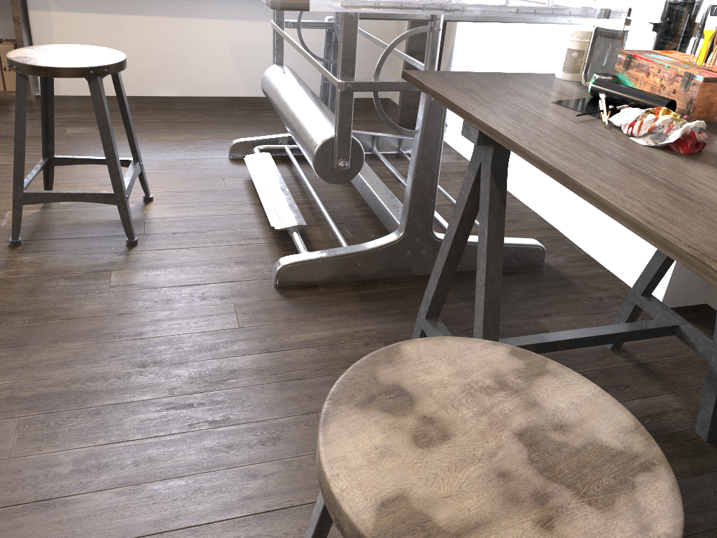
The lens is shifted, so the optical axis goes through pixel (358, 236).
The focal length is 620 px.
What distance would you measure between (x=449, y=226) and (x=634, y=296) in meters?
0.62

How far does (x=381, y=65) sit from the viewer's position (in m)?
1.59

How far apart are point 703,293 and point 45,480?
175cm

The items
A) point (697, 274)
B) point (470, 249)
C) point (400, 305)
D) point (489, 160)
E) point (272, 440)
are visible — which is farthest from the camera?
point (470, 249)

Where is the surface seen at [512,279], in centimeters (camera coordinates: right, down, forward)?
(47, 13, 188)

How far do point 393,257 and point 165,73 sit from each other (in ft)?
6.88

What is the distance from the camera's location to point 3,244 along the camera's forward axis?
180 cm

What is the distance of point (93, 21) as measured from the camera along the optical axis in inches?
122

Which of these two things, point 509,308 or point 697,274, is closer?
point 697,274

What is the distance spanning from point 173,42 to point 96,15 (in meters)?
0.38

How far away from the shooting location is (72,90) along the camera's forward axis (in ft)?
10.5

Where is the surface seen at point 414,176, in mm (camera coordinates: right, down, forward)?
(154, -165, 1693)

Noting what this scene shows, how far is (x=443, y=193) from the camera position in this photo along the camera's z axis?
2.42 metres

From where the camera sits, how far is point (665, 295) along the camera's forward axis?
178 centimetres

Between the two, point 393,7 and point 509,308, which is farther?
point 509,308

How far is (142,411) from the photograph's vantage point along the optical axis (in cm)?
126

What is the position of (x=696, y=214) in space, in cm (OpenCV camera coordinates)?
(38, -2, 69)

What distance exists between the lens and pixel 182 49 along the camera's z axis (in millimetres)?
3273

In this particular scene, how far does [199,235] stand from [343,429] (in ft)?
4.92

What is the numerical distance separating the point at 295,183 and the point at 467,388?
186 cm

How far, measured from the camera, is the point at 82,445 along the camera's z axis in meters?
1.17

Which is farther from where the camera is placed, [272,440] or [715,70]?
[272,440]

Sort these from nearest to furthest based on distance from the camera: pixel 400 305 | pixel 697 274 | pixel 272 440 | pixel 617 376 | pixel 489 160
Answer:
pixel 697 274 < pixel 489 160 < pixel 272 440 < pixel 617 376 < pixel 400 305
